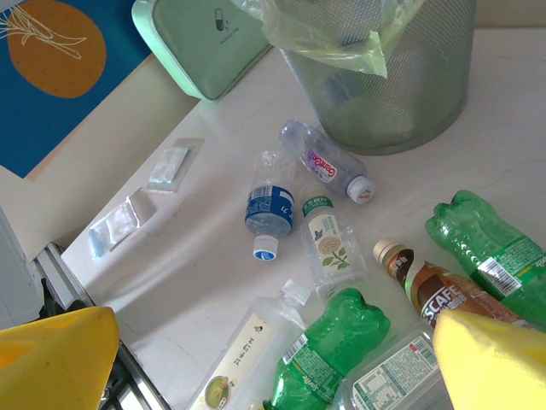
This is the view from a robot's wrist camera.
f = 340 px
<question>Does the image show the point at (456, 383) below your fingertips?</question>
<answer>yes</answer>
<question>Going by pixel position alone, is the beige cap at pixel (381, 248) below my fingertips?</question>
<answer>no</answer>
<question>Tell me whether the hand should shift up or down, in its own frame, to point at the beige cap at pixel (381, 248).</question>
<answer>down</answer>
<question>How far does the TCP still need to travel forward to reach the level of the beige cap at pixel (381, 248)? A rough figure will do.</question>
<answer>about 0.24 m</answer>
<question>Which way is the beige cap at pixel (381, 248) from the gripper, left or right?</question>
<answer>right</answer>
